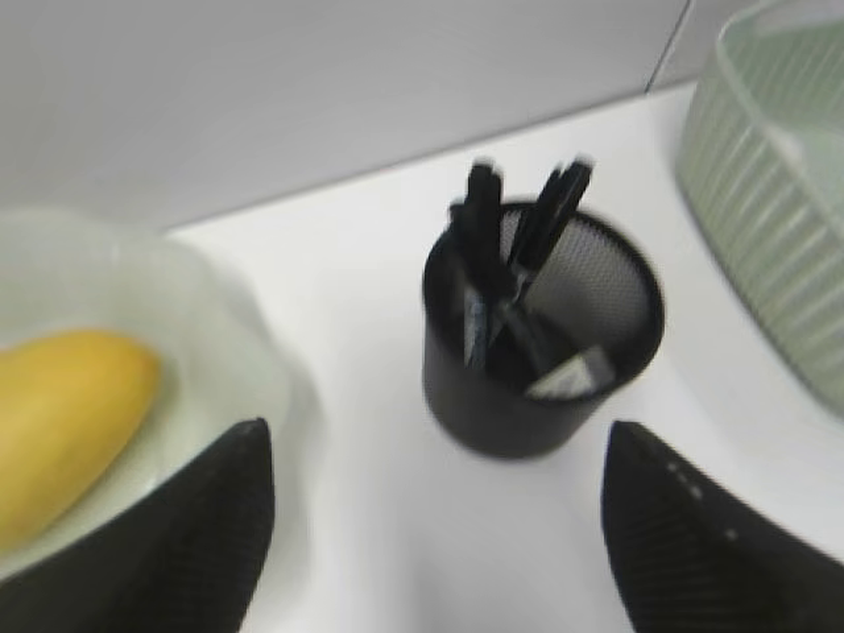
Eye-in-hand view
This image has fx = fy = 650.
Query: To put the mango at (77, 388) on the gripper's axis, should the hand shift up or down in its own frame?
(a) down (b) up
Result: a
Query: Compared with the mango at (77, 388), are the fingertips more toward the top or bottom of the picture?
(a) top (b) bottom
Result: b
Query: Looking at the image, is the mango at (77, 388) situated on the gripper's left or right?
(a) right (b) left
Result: b
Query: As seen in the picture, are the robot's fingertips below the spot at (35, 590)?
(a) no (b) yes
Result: a
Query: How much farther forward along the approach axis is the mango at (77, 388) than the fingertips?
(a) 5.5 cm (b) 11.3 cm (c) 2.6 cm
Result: b
